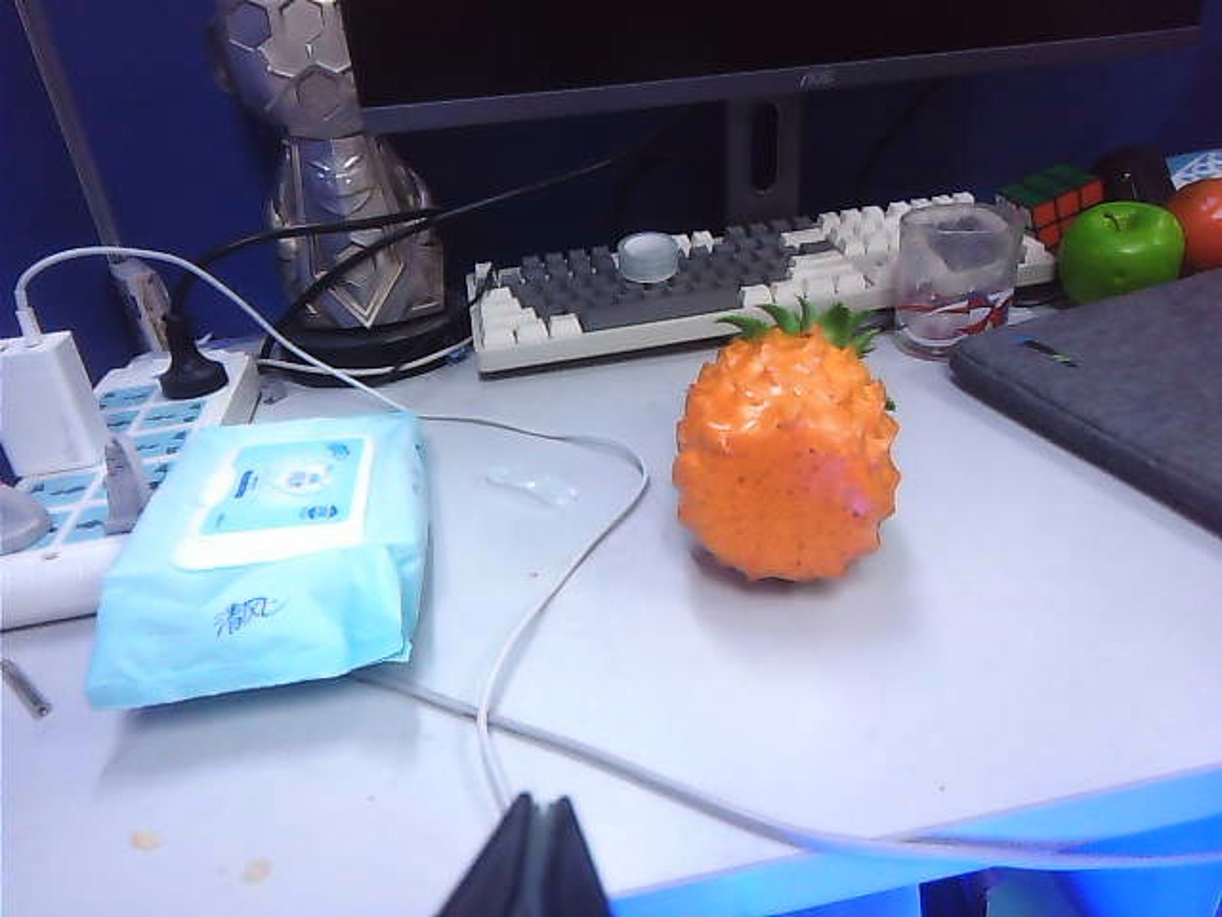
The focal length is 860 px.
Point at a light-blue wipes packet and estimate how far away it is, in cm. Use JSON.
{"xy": [268, 554], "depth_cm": 35.3}
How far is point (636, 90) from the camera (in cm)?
59.2
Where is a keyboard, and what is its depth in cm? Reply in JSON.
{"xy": [728, 276], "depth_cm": 66.9}
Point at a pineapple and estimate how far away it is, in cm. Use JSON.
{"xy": [787, 453], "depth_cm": 34.3}
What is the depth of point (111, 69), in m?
0.634
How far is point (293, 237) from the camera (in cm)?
62.3
